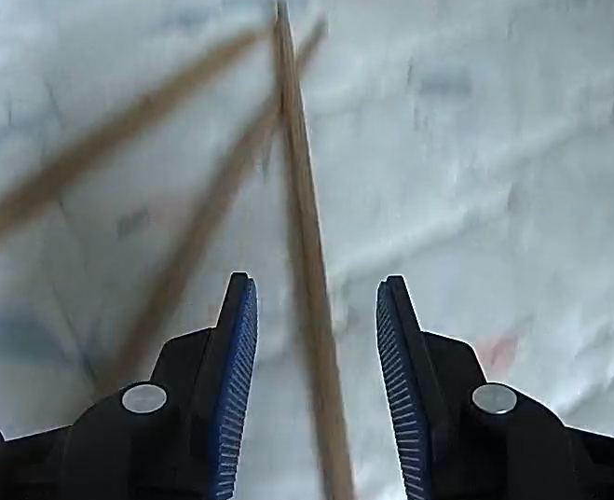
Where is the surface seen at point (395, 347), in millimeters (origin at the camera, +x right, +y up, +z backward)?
(16, -18, -105)

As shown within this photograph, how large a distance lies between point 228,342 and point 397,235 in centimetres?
11.2

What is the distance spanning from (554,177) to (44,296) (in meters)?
0.195

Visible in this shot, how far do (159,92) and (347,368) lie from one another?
15.2 centimetres

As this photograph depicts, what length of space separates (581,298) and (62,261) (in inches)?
7.18

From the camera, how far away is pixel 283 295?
7.35 inches

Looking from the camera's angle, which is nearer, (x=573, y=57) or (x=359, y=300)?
(x=359, y=300)

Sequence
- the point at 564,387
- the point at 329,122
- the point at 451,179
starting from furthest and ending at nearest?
1. the point at 329,122
2. the point at 451,179
3. the point at 564,387

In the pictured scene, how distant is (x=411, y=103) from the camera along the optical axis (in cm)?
23.6

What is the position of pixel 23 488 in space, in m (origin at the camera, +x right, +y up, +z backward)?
(-0.038, -0.034, -0.068)

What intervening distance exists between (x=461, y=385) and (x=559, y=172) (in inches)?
5.86

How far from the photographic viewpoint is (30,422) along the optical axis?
163mm

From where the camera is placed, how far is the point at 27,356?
6.93 inches

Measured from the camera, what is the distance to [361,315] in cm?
18.1

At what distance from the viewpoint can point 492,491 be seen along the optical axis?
0.230 feet

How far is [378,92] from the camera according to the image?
0.240m

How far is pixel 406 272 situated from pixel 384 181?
0.133 feet

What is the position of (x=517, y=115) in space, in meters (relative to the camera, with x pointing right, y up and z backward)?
(0.090, 0.055, -0.228)

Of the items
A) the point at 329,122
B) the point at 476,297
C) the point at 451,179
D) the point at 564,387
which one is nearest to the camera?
the point at 564,387

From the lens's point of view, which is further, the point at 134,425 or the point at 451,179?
the point at 451,179

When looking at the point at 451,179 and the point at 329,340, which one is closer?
the point at 329,340

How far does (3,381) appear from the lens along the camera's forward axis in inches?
6.73

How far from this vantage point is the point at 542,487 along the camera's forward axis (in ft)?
0.211
